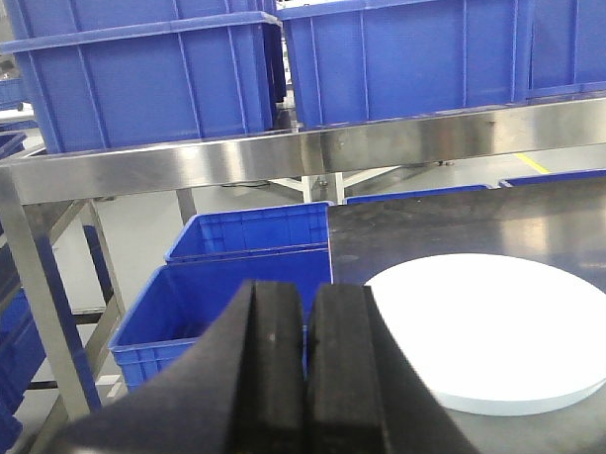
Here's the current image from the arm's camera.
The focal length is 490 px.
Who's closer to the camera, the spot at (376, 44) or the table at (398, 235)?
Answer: The table at (398, 235) is nearer the lens.
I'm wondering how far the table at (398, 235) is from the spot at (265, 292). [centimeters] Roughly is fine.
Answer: My estimate is 46 cm.
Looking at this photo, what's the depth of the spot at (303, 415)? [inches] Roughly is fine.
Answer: Estimated at 3 in.
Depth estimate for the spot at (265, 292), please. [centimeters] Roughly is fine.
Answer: Estimated at 11 cm.
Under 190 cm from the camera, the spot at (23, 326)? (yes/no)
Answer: yes
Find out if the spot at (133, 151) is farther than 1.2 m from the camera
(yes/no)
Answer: no
